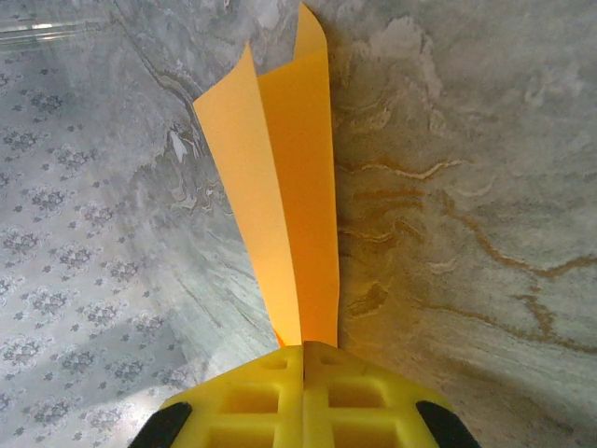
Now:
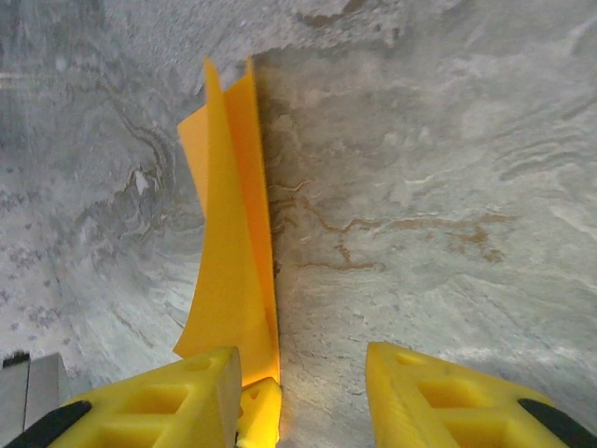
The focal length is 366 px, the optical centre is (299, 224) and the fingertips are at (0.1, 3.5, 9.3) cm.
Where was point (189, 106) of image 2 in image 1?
[219, 30]
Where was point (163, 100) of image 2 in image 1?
[184, 26]
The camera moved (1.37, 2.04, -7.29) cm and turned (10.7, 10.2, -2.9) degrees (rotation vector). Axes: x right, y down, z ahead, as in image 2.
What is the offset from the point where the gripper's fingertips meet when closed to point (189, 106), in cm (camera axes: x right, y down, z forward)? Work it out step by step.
In image 1: (219, 30)
Lens distortion: small
Without the rotation = (219, 30) rotated by (-10.7, -10.2, 2.9) degrees = (165, 98)
Parallax in x = 165 - 189 = -24 px
Pixels from centre = 165 - 299 = -134 px
Depth = (focal length * move right - pixels from centre * move ahead) / parallax = (366 * 1.37 - (-134) * (-7.29)) / (-24) = (501.42 - 976.86) / (-24) = -475.44 / (-24) = 19.8 cm
Right of the camera = (x - centre x) * depth / focal length = (189 - 299) * 19.8 / 366 = -6.0 cm
Down from the camera = (y - centre y) * depth / focal length = (106 - 224) * 19.8 / 366 = -6.4 cm
From the fingertips = (right, down, depth) - fingertips = (-6.0, -6.4, 19.8) - (0.1, 3.5, 9.3) = (-6.1, -9.9, 10.5) cm
Would the fingertips close on that exact spot? no
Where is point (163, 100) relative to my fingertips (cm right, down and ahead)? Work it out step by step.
In image 1: (184, 26)
Lens distortion: small
Without the rotation = (184, 26) rotated by (-10.7, -10.2, 2.9) degrees = (129, 90)
Parallax in x = 129 - 163 = -34 px
Pixels from centre = 129 - 299 = -170 px
Depth = (focal length * move right - pixels from centre * move ahead) / parallax = (366 * 1.37 - (-170) * (-7.29)) / (-34) = (501.42 - 1239.3) / (-34) = -737.88 / (-34) = 21.7 cm
Right of the camera = (x - centre x) * depth / focal length = (163 - 299) * 21.7 / 366 = -8.1 cm
Down from the camera = (y - centre y) * depth / focal length = (100 - 224) * 21.7 / 366 = -7.4 cm
From the fingertips = (right, down, depth) - fingertips = (-8.1, -7.4, 21.7) - (0.1, 3.5, 9.3) = (-8.2, -10.9, 12.4) cm
Would the fingertips close on that exact spot? no
